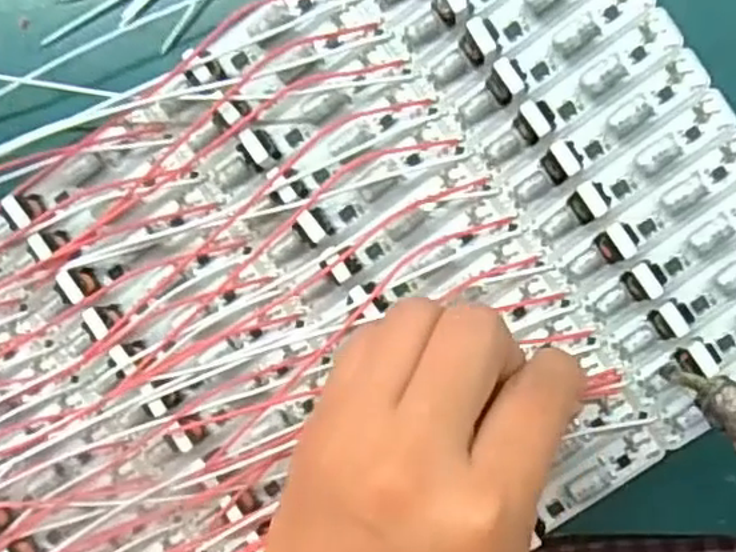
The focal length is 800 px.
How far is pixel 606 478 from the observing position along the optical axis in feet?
0.838

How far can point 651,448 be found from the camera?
256mm

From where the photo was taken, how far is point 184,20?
10.91 inches

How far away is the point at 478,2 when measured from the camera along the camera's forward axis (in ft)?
0.867

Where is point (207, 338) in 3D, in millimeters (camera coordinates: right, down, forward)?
(-53, 22, 272)

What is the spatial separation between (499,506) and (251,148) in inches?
5.50

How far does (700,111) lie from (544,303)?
0.250 feet

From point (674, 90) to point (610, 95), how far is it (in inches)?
0.78

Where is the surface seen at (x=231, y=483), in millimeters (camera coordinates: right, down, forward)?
(-45, 69, 262)

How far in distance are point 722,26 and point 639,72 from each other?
0.028 m

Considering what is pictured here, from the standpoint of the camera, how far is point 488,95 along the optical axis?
0.262m

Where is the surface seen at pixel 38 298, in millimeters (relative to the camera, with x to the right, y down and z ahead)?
(-112, 9, 283)

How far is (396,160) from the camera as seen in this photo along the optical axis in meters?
0.267

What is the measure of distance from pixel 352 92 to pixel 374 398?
112mm

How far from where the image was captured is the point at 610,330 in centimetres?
25.9

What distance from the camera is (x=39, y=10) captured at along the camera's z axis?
286 mm

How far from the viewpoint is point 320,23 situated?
0.271m
